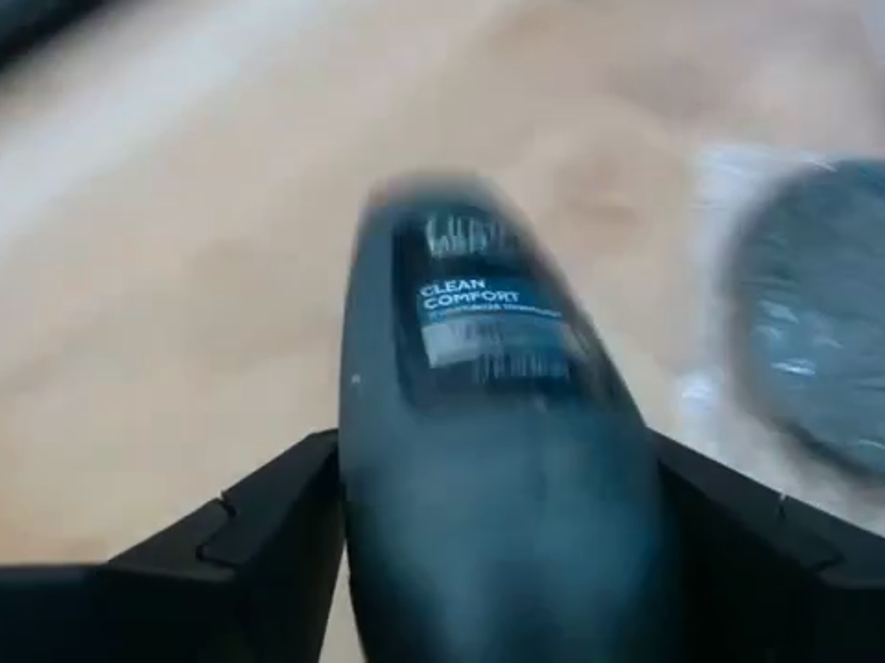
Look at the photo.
1. If the bagged grey disc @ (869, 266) should be pushed toward the dark grey mini bottle @ (513, 555), do the fingers go on its right or left side in the camera image?
right
2. In a Ken Burns effect going from the dark grey mini bottle @ (513, 555) to the bagged grey disc, does the view drift left or right?
right
3. Is the claim 'the bagged grey disc is nearer the camera than the dark grey mini bottle @ (513, 555)' true?
no
4. Trimming the picture strip by strip from its top, does the dark grey mini bottle @ (513, 555) survive longer than the bagged grey disc?
yes
